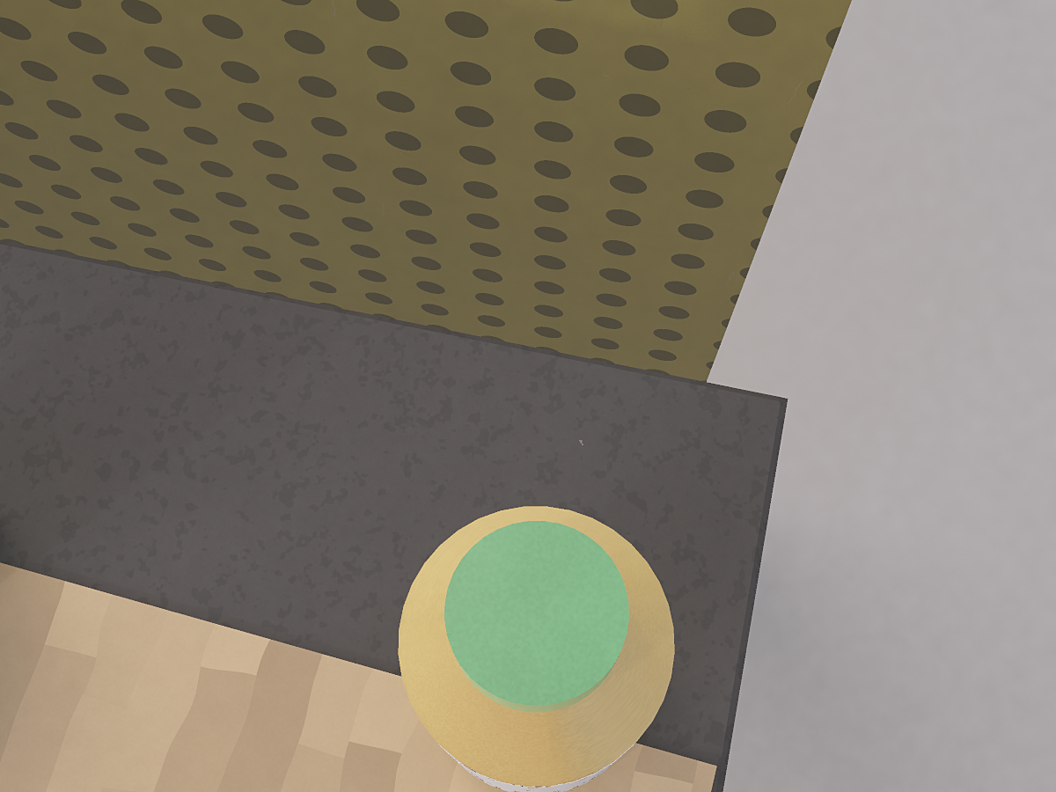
1. If I'm looking through this camera, how far away is the bottle at [536, 648]?
8.6 inches
2. What's the distance from my viewpoint to the spot at pixel [839, 655]?
45.1 inches
3. Can you tell how far the spot at pixel [581, 787] is from the camera?
12.8 inches
